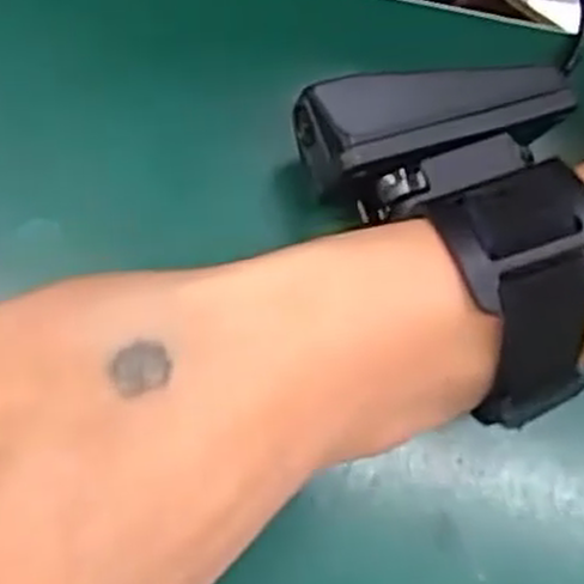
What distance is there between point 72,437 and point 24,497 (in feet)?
0.044

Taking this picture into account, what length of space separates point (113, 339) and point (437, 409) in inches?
3.04

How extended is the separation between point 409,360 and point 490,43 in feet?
0.428

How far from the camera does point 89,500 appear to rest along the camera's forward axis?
18.4 centimetres

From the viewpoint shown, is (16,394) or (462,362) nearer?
(16,394)

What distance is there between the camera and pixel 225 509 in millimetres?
201

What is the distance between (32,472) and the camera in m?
0.182

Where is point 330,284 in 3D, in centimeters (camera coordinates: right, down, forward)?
(0.8, -0.2, 20.4)

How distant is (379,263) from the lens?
0.680 ft

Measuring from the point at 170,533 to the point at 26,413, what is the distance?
1.48 inches

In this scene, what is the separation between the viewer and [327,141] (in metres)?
0.234

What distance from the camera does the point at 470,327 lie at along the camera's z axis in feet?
0.680

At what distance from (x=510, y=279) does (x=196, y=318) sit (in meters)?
0.066

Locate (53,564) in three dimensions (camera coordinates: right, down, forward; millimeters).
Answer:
(-44, 49, 181)

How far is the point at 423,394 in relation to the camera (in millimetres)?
216

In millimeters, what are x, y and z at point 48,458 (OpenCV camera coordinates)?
(-46, 31, 183)

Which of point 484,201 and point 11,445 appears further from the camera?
point 484,201

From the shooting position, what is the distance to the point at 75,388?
0.188m

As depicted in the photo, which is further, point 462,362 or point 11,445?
point 462,362

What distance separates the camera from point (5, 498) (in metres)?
0.181

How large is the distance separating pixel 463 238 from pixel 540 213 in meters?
0.018
